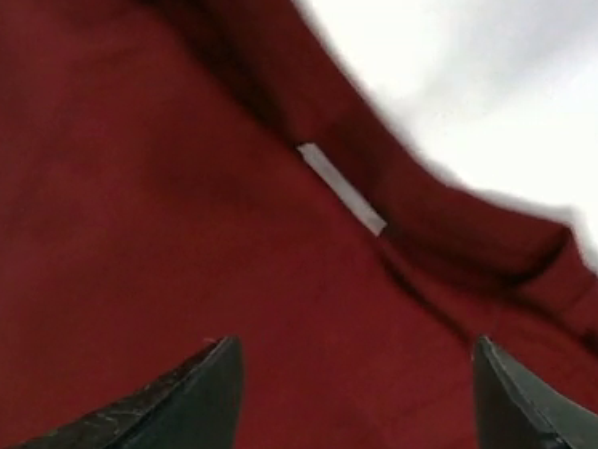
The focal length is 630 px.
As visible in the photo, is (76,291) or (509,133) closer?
(509,133)

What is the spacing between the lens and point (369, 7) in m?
0.20

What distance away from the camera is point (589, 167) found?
0.21 meters

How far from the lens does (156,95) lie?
213 mm

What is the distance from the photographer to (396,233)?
0.22m

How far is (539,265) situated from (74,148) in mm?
166

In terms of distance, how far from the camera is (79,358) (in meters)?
0.24

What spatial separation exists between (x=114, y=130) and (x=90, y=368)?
0.09 metres

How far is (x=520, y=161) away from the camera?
213mm

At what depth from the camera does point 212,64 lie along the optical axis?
8.24 inches

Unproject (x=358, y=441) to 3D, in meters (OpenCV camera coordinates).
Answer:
(0.024, 0.089, 0.250)

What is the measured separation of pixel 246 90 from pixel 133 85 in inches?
1.39

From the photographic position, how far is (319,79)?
209 mm

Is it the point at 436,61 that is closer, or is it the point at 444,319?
the point at 436,61

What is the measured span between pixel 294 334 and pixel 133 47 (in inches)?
4.40

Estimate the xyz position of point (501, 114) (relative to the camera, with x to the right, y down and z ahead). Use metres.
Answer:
(0.068, -0.037, 0.209)

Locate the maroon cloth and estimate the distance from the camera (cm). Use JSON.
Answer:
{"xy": [61, 263], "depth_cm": 23.3}
